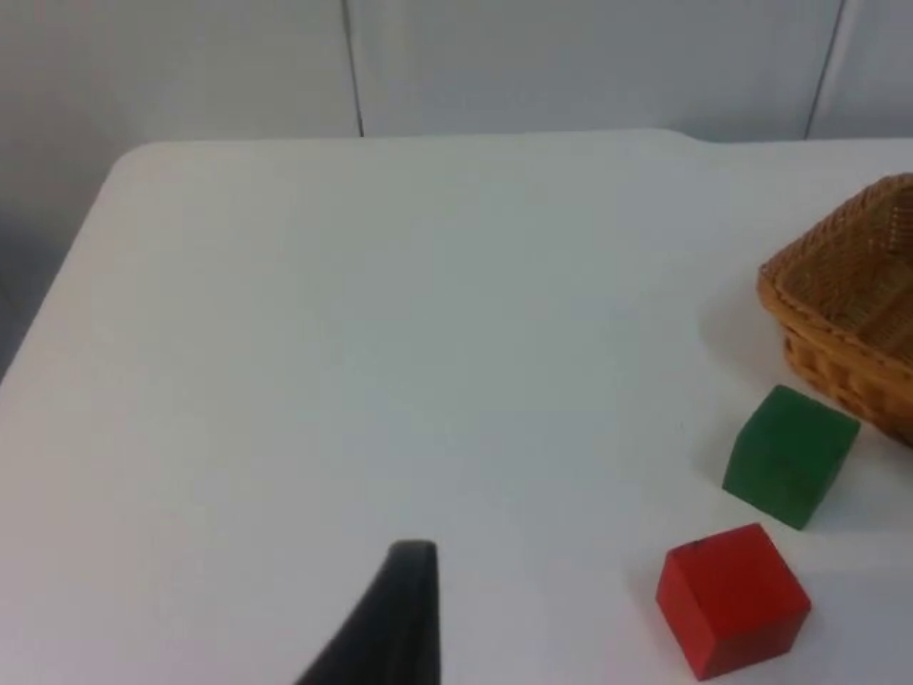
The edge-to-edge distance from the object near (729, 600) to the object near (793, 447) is 0.04 metres.
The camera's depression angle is 44 degrees.
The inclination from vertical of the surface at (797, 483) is 1 degree.
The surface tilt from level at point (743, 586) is 1 degree.
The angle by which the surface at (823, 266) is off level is 75 degrees.
